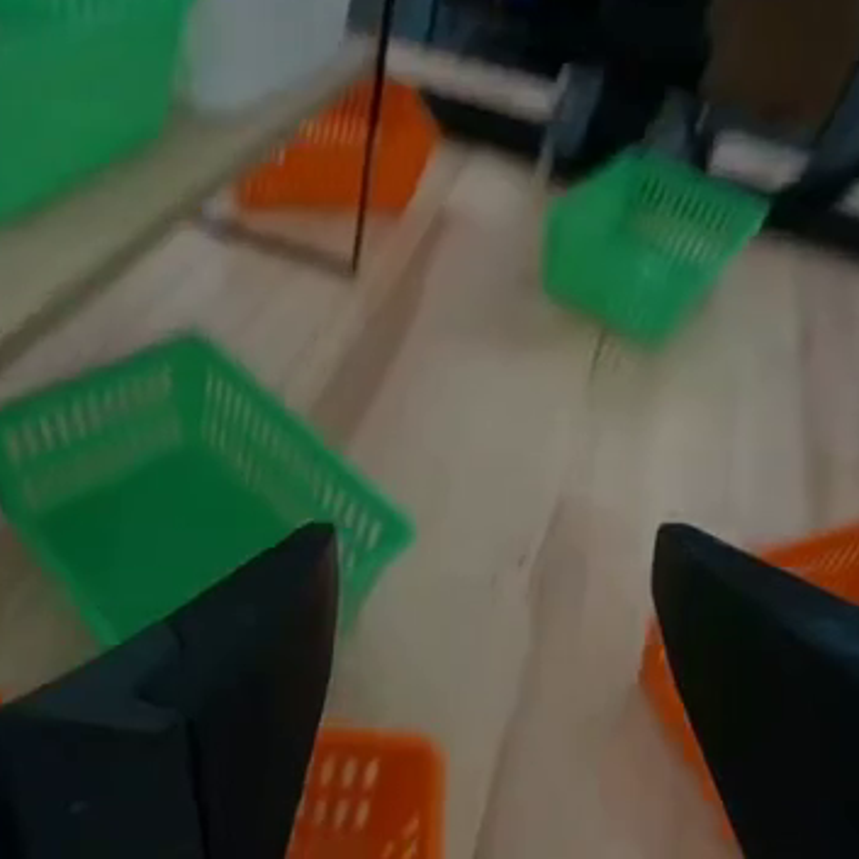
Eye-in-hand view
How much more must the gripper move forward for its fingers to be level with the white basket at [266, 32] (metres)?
Approximately 0.245 m
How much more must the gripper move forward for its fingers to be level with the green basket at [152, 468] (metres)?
Approximately 0.250 m
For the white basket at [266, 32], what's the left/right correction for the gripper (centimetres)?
7.7 cm to the left
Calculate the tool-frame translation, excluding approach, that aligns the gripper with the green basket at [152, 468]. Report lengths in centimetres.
14.7 cm to the left, 9.1 cm down
